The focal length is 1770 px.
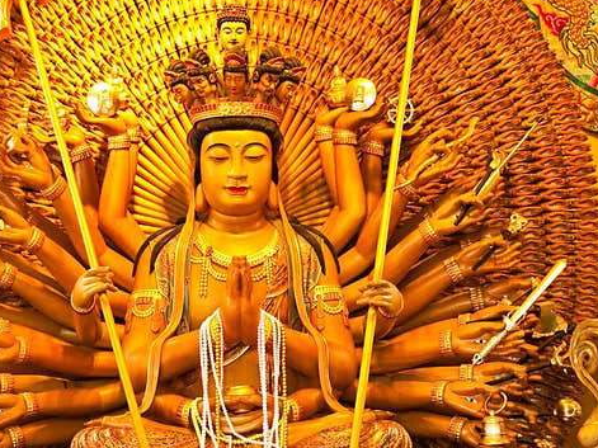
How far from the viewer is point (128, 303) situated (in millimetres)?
4386

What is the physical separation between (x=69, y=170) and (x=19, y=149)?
230 millimetres

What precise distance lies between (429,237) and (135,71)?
915 mm

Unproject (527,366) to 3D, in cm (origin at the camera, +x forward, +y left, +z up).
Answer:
(438, -56, -35)

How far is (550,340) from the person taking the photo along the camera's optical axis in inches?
175

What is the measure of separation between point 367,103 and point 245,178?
40 cm

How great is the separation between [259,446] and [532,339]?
83 centimetres

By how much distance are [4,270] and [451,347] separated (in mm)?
1121

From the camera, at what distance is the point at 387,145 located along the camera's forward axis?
15.1 ft

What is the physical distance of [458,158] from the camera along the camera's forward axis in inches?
178

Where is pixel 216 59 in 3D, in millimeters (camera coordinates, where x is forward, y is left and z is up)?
(4452, 207, 414)

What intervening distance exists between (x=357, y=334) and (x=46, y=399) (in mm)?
786

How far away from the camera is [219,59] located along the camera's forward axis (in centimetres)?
445

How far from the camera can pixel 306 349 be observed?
13.8ft

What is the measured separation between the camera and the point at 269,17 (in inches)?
187

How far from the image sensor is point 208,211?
449 cm

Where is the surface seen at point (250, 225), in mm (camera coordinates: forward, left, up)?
(4437, 121, -3)

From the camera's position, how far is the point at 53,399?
14.2ft
